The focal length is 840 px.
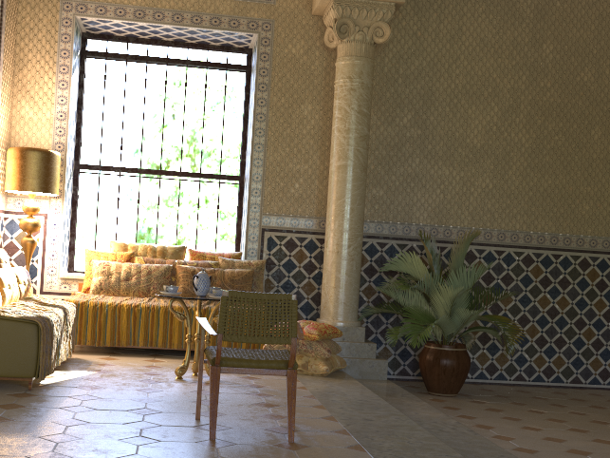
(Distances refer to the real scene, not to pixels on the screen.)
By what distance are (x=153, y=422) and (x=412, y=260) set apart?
6.11 meters

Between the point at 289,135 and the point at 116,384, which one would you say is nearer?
the point at 116,384

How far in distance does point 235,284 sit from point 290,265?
1.24 metres

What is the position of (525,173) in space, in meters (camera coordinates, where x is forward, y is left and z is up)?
(13.97, -3.61, 0.90)

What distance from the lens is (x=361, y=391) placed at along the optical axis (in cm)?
980

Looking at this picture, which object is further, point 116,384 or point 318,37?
point 318,37

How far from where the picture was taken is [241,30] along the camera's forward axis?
524 inches

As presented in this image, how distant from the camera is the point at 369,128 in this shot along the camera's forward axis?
1279 cm

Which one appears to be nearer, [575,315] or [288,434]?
[288,434]

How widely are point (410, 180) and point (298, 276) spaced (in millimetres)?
2398

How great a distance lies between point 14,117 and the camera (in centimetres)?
1273

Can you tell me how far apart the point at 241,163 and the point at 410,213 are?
116 inches

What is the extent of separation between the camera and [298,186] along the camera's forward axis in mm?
13374

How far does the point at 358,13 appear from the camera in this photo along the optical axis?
1254 centimetres

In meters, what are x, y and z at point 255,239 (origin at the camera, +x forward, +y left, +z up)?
(13.24, 0.78, -0.18)

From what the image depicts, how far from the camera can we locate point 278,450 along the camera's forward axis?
254 inches

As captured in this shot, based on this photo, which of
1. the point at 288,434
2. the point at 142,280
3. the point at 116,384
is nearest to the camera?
the point at 288,434

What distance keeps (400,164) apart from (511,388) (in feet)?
13.2

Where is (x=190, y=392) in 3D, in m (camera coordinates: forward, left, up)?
(8.82, 1.22, -1.74)

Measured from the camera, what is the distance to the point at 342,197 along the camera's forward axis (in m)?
12.6

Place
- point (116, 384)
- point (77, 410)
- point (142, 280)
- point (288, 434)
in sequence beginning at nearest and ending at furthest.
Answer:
1. point (288, 434)
2. point (77, 410)
3. point (116, 384)
4. point (142, 280)

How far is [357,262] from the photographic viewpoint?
12.6 m

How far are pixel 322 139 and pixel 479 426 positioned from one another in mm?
5419
